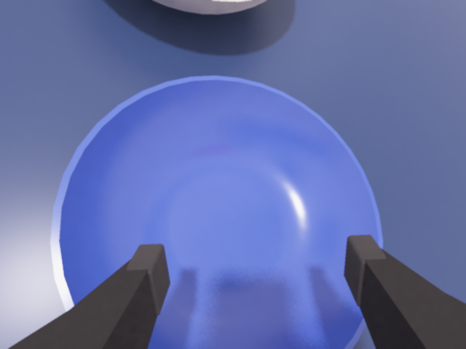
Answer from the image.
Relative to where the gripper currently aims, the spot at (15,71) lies 14.4 centimeters left and 6.0 centimeters up.
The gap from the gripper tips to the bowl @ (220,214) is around 8.3 centimeters.
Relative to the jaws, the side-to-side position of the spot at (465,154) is 21.0 centimeters right.
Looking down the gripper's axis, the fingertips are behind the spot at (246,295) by 4.8 centimeters.
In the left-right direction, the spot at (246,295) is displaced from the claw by 0.5 centimeters left.
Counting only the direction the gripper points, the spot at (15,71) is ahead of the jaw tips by 10.7 centimeters.
